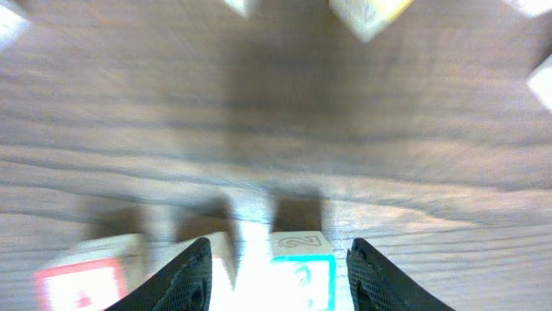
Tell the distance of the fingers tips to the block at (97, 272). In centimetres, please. 8.2 centimetres
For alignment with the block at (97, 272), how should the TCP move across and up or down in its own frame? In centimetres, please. 7.7 centimetres to the left, then 2.5 centimetres down
